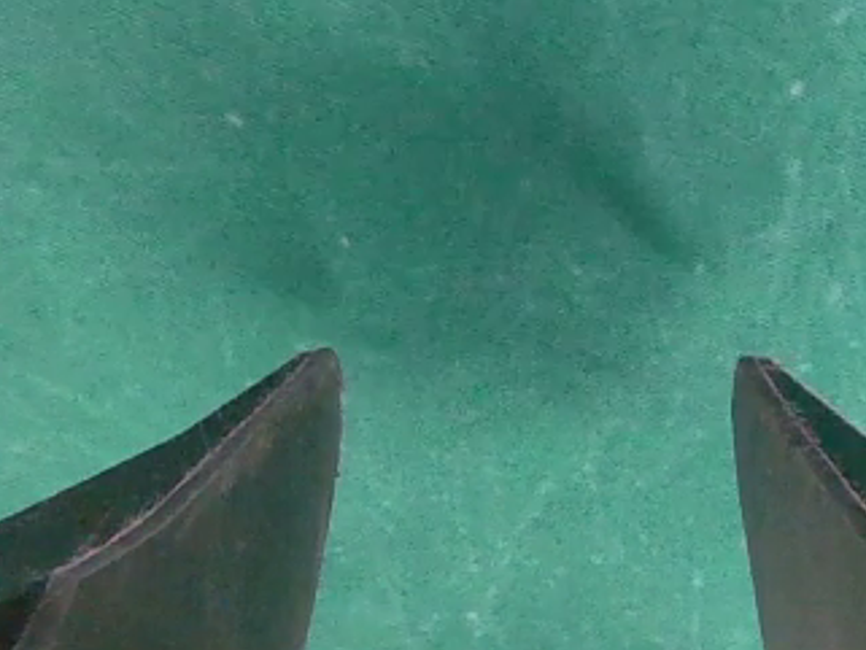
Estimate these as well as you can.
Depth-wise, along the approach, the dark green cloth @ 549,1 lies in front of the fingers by 4.6 cm.
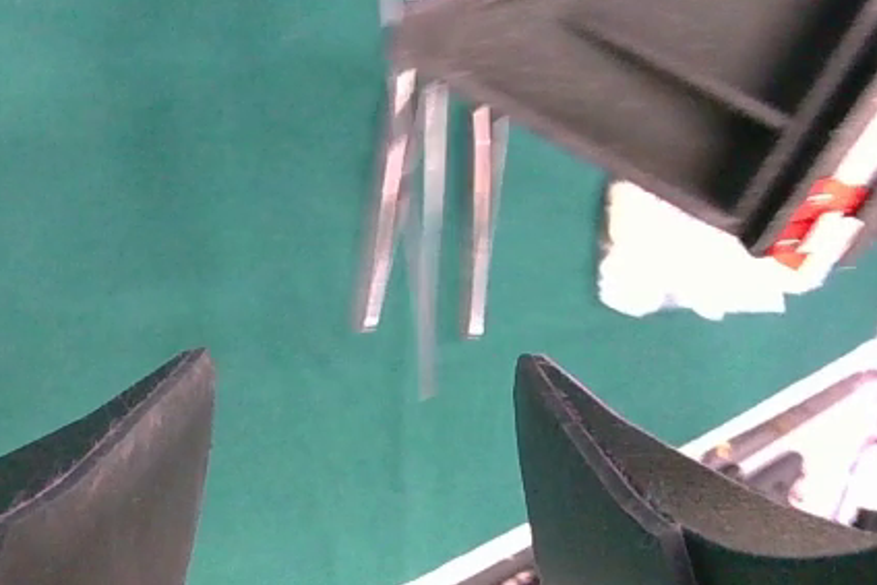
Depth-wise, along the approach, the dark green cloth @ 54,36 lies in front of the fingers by 10.4 cm.
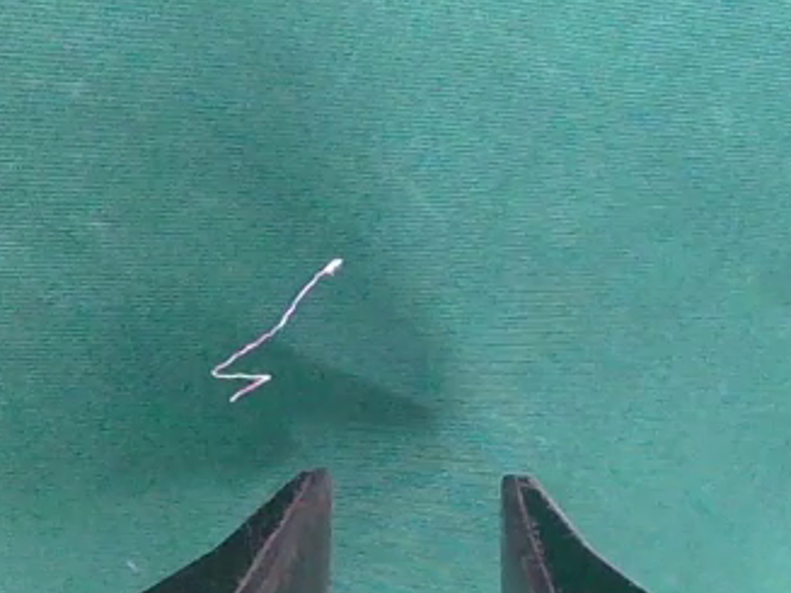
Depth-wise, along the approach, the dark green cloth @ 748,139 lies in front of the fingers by 5.0 cm.
